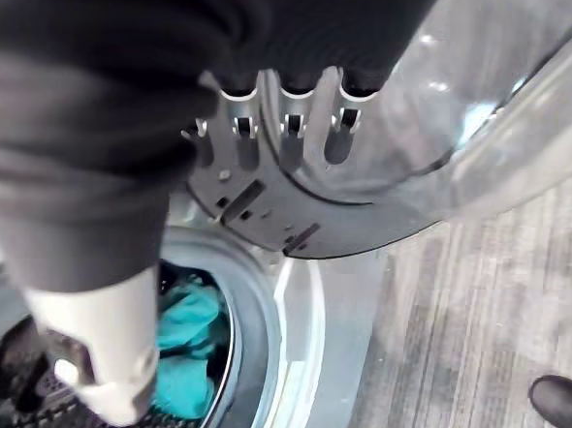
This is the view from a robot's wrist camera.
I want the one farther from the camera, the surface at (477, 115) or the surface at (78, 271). the surface at (477, 115)
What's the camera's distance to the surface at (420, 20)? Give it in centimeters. 7.2 cm
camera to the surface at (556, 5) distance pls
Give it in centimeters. 15.3 cm
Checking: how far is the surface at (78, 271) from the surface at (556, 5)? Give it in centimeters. 23.1 cm
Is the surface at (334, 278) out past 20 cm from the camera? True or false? true
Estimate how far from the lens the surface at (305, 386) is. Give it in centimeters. 36.3 cm
